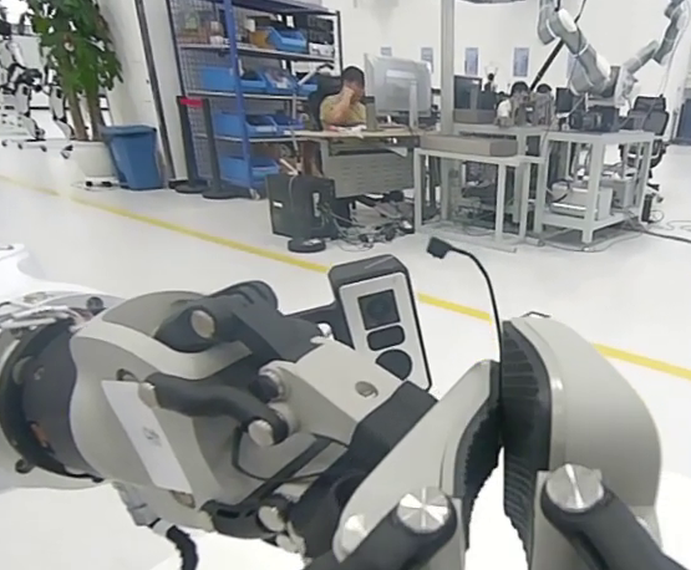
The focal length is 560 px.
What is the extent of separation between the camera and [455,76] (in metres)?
4.29

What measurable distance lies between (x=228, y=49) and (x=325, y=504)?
520.4 centimetres

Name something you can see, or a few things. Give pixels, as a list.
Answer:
- zip tie (440, 247)

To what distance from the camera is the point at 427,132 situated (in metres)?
4.14

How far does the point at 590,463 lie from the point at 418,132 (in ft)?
13.81

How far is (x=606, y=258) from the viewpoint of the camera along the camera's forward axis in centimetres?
357.7

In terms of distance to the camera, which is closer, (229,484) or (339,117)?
(229,484)

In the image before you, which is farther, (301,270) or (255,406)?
(301,270)

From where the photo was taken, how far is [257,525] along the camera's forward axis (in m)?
0.18

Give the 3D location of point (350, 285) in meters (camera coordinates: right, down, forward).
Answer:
(0.005, 0.002, 0.262)

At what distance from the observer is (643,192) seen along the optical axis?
403.6cm

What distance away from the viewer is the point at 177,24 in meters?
5.05

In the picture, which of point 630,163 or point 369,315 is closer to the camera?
point 369,315

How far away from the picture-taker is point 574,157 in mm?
3878

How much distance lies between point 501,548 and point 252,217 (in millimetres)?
4489

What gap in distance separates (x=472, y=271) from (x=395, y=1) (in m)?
4.25

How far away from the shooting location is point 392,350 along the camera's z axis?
26.1 cm

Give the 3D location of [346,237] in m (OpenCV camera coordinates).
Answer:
(0.059, -0.312, 4.143)
